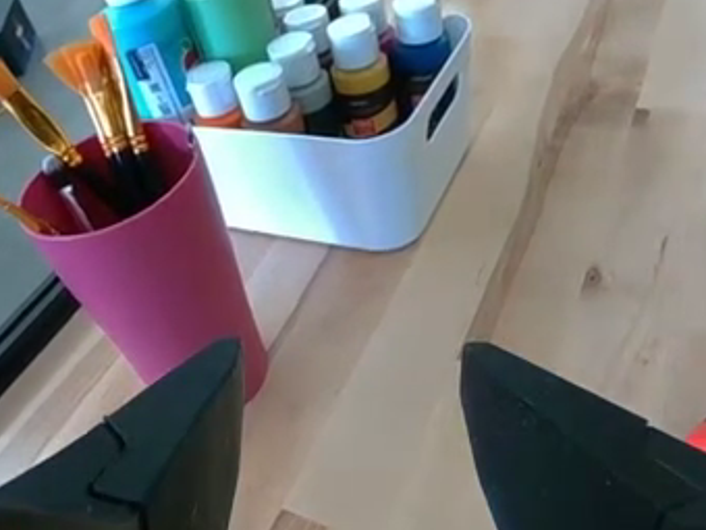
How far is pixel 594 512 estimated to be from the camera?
71 mm

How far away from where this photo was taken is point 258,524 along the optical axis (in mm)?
262

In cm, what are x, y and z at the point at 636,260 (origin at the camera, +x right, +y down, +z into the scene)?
(12.0, -0.2, 29.9)

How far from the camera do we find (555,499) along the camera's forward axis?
79mm

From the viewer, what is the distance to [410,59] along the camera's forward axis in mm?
348

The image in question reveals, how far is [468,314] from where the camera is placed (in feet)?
0.994

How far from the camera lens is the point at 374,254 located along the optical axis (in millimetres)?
338

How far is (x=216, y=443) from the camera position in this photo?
0.084 metres

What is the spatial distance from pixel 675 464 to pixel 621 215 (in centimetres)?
26.8

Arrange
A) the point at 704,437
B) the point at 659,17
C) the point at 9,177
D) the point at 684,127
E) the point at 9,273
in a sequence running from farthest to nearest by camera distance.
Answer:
the point at 9,177
the point at 9,273
the point at 659,17
the point at 684,127
the point at 704,437

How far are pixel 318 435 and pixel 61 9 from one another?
122.53 inches

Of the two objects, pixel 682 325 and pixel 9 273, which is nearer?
pixel 682 325

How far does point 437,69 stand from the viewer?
1.141 feet

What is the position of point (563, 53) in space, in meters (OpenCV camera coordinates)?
(0.123, -0.125, 0.406)

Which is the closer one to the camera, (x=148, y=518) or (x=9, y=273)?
(x=148, y=518)

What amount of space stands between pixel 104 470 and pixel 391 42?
32.7cm

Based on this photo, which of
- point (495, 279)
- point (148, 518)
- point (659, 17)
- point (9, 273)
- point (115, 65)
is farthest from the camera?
point (9, 273)

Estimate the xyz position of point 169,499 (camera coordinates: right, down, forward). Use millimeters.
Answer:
(-18, 23, 65)

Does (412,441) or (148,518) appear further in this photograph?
(412,441)

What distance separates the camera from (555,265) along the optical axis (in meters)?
0.308

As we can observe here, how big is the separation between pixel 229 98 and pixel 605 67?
0.211 meters

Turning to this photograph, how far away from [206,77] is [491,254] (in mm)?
170

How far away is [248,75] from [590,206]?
177 millimetres
